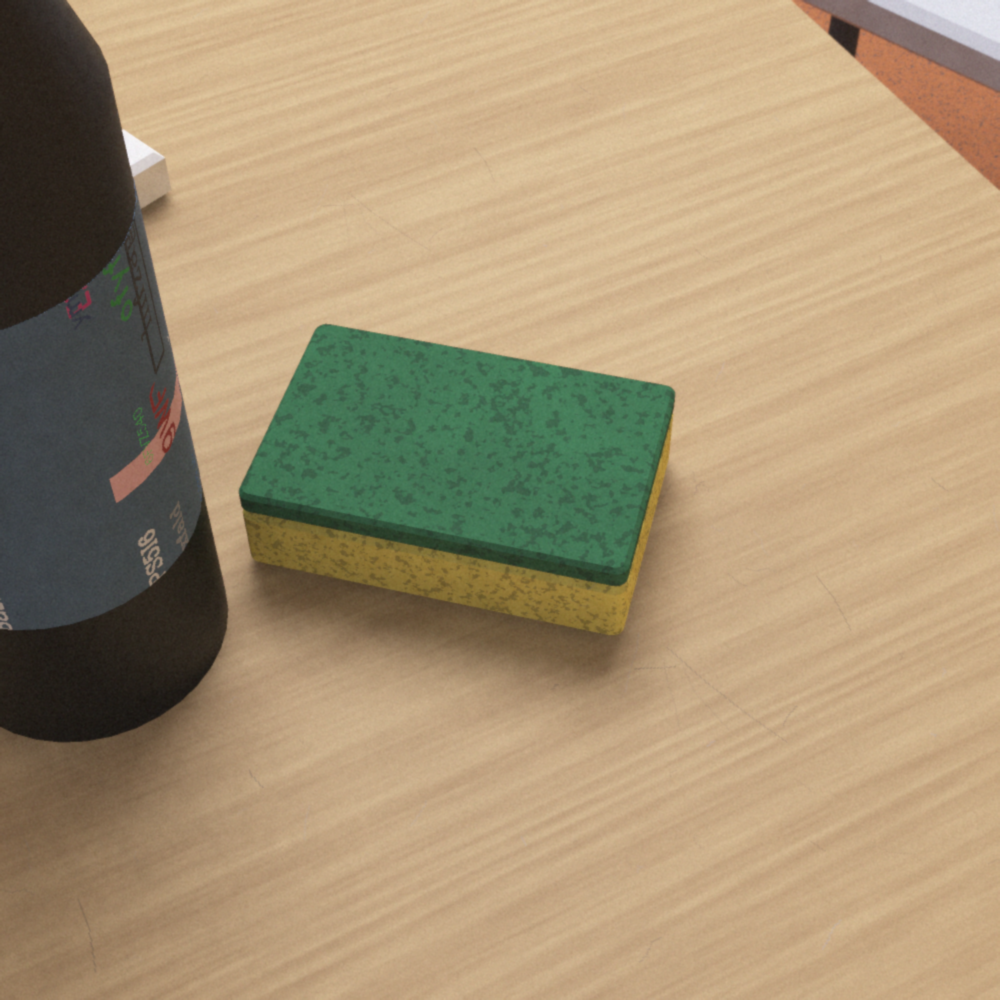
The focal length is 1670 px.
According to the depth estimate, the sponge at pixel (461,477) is 14.1 inches from the camera.
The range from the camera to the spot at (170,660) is 13.3 inches.
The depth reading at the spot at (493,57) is 19.5 inches.
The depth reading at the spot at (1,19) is 9.3 inches.
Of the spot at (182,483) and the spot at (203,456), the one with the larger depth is the spot at (203,456).
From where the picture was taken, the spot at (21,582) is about 11.9 inches away.
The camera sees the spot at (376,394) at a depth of 14.7 inches.
